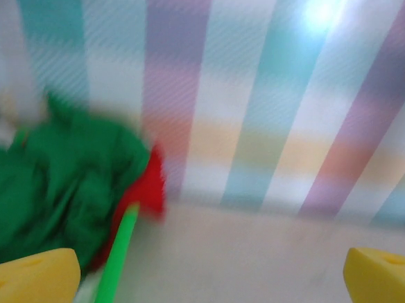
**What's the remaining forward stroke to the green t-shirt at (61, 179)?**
254 millimeters from the fingertips.

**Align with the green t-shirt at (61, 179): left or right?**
Left, as far as I can tell.

